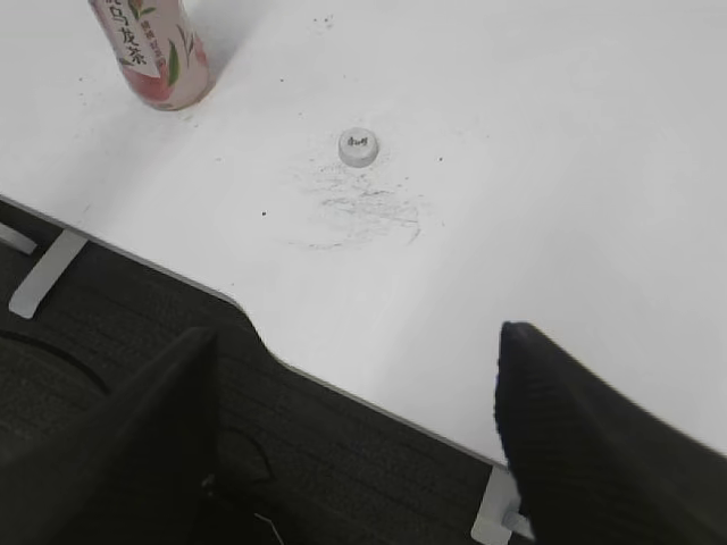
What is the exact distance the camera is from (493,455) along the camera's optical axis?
326 mm

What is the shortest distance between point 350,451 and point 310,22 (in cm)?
82.2

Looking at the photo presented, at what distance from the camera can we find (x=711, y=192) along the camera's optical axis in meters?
0.402

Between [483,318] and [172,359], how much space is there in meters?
0.287

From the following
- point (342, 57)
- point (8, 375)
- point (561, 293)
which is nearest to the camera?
point (561, 293)

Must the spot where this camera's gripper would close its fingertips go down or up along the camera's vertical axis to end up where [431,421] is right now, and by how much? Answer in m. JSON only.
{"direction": "down", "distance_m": 0.077}

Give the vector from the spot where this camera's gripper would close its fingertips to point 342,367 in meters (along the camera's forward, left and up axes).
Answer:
(0.229, 0.014, -0.047)

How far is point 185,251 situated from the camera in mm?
385

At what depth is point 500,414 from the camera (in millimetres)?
117

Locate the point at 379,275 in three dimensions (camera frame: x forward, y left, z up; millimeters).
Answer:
(378, -9, -16)

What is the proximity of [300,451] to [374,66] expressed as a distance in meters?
0.820

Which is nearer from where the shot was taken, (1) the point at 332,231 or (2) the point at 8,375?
(1) the point at 332,231

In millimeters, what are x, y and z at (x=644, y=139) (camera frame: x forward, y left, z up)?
(423, -210, 85)

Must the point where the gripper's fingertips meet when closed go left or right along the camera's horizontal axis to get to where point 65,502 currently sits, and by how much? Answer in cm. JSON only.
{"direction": "left", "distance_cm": 3.2}

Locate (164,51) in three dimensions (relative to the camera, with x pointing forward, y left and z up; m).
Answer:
(0.387, 0.139, 0.138)

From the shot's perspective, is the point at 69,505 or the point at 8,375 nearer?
the point at 69,505

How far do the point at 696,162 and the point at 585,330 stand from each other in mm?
164

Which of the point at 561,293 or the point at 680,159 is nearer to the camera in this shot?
the point at 561,293

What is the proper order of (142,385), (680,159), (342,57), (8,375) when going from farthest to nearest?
1. (8,375)
2. (342,57)
3. (680,159)
4. (142,385)

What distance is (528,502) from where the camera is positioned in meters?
0.104

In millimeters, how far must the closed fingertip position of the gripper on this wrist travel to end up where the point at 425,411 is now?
231

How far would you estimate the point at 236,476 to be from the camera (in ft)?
3.432

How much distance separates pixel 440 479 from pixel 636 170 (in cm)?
79.1

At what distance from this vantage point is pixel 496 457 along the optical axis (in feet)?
1.073

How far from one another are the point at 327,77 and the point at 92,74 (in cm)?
19.1

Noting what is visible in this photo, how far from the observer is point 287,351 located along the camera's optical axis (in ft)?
1.160

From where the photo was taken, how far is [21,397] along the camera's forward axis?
43.85 inches
